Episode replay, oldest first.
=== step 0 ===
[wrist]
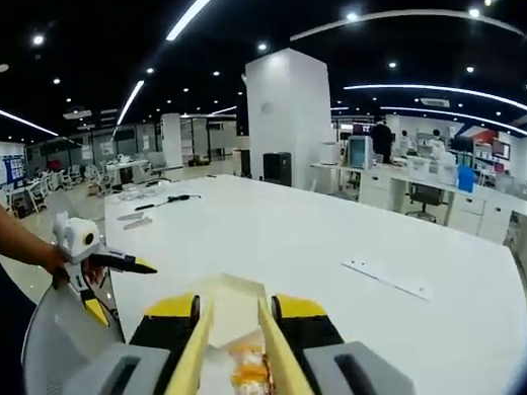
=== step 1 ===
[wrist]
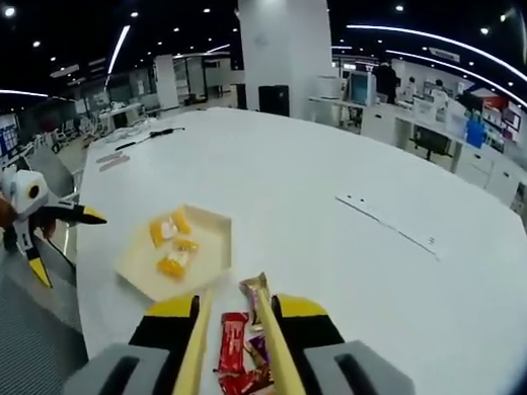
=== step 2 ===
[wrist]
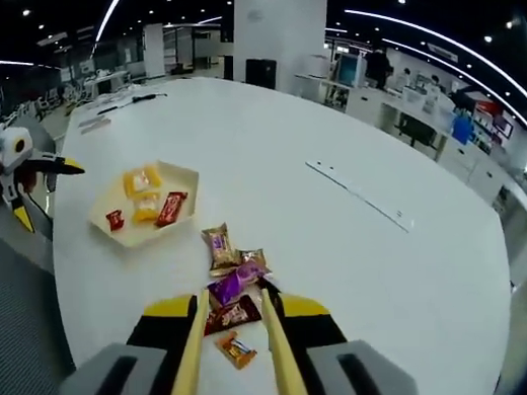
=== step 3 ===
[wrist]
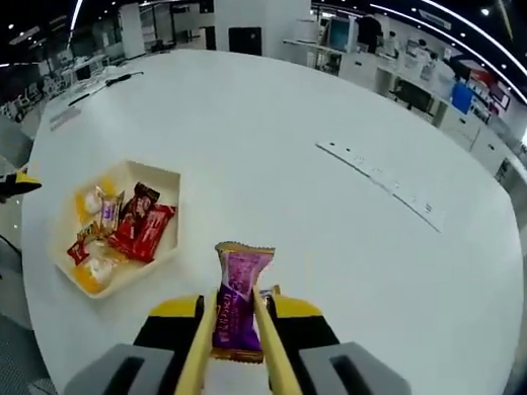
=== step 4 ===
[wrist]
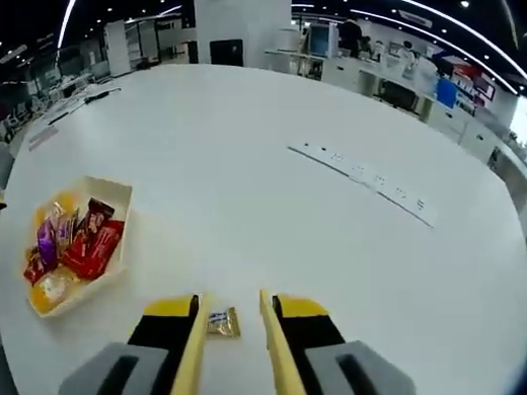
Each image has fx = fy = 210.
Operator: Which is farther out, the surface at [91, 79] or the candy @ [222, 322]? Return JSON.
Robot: {"answer": "surface at [91, 79]"}
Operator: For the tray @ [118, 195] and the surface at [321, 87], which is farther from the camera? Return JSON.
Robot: {"answer": "surface at [321, 87]"}
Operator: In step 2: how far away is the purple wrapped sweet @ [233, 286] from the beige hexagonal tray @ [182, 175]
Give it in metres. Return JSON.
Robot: {"answer_m": 0.25}
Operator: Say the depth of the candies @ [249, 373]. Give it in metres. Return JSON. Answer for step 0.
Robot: {"answer_m": 0.25}
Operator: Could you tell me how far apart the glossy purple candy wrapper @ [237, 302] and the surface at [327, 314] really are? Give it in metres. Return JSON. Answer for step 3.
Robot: {"answer_m": 0.14}
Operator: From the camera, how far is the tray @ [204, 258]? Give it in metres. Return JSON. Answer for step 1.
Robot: {"answer_m": 0.33}
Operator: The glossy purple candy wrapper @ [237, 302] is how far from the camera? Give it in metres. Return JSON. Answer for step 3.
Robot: {"answer_m": 0.11}
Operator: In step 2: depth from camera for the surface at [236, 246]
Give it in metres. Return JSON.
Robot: {"answer_m": 0.31}
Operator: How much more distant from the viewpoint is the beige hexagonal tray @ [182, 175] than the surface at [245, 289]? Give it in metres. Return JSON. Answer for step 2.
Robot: {"answer_m": 0.14}
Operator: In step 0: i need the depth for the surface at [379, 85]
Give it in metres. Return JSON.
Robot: {"answer_m": 4.03}
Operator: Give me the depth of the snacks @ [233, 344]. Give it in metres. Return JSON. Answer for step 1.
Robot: {"answer_m": 0.20}
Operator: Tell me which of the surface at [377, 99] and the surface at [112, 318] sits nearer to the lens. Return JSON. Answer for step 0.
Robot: {"answer": "surface at [112, 318]"}
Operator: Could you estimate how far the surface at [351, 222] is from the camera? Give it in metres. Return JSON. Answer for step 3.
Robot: {"answer_m": 0.28}
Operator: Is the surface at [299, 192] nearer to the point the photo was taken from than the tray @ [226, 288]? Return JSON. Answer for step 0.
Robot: {"answer": false}
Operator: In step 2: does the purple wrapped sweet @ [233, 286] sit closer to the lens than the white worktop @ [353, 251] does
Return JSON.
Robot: {"answer": true}
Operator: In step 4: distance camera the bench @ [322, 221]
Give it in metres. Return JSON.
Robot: {"answer_m": 0.25}
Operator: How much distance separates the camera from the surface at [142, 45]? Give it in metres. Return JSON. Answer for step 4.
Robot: {"answer_m": 4.23}
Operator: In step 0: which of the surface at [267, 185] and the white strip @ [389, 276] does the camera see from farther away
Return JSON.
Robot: {"answer": "surface at [267, 185]"}
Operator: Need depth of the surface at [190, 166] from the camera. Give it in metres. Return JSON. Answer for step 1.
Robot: {"answer_m": 0.67}
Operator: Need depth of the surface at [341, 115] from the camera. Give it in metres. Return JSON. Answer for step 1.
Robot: {"answer_m": 3.01}
